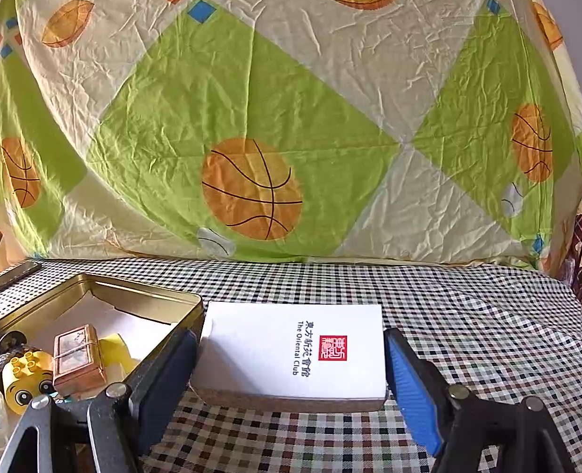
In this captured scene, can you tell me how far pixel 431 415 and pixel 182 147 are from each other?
44.6 cm

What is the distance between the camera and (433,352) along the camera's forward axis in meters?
0.255

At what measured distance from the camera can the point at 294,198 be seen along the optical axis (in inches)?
17.19

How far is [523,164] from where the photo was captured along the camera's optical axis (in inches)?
16.25

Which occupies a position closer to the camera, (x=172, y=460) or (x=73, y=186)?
(x=172, y=460)

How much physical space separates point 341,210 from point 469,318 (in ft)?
0.811

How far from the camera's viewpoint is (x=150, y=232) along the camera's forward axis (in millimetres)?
472

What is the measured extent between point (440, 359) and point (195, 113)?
453 mm

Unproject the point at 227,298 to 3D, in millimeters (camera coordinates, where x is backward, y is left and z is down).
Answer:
(-372, 84, 82)

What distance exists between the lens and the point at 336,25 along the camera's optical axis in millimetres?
365

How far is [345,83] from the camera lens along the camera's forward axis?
1.283 ft

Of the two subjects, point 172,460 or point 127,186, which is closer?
point 172,460

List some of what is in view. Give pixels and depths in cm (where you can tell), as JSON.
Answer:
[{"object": "white box", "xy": [296, 349], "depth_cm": 10.4}, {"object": "yellow duck brick", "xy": [22, 377]}, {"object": "small brown box", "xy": [77, 360], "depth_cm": 15.2}]

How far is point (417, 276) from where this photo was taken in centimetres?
43.6

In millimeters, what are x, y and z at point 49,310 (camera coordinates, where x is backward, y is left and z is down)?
(-245, 285, 82)

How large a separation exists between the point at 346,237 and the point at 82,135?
0.499m

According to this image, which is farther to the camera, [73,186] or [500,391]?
[73,186]

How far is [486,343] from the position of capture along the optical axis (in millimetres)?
260
